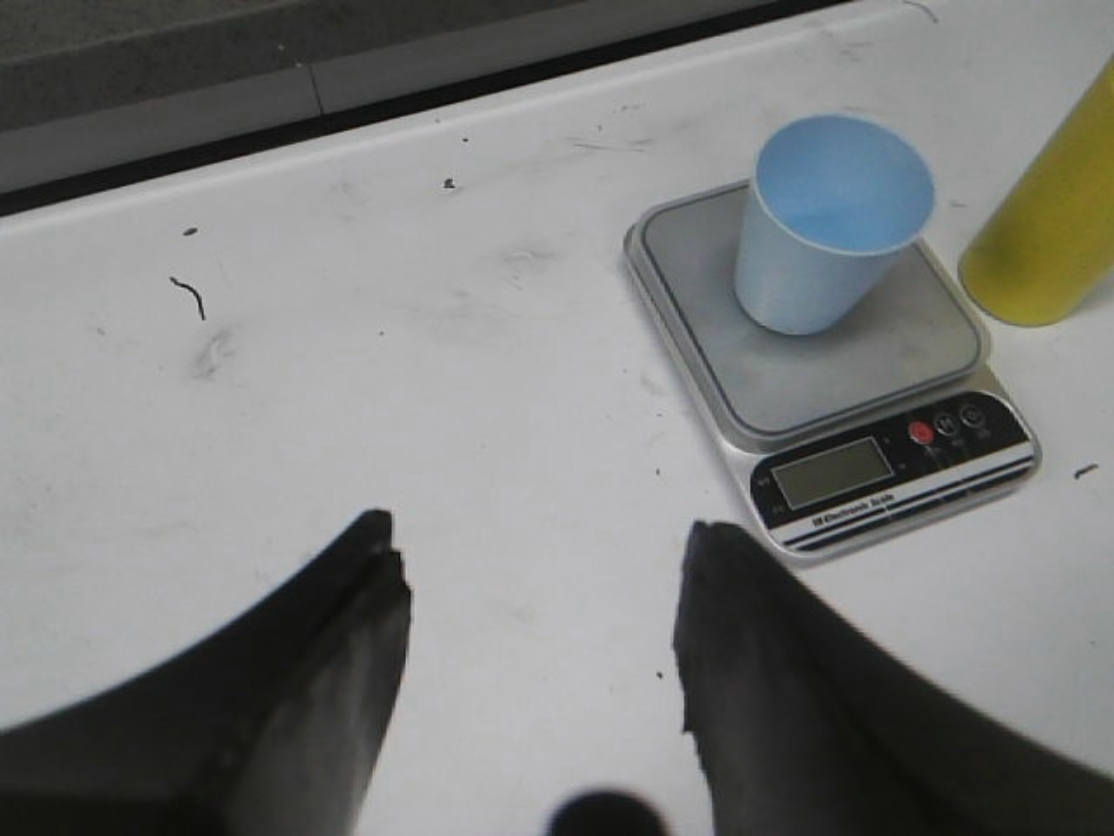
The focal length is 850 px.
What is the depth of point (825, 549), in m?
0.385
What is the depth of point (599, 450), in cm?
42.6
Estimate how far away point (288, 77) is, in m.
0.482
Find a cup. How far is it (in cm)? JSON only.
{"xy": [827, 227], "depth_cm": 39.7}
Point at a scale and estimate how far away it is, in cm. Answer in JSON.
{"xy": [836, 359], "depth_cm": 41.2}
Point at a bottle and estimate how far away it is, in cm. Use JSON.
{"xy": [1055, 220], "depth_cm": 41.1}
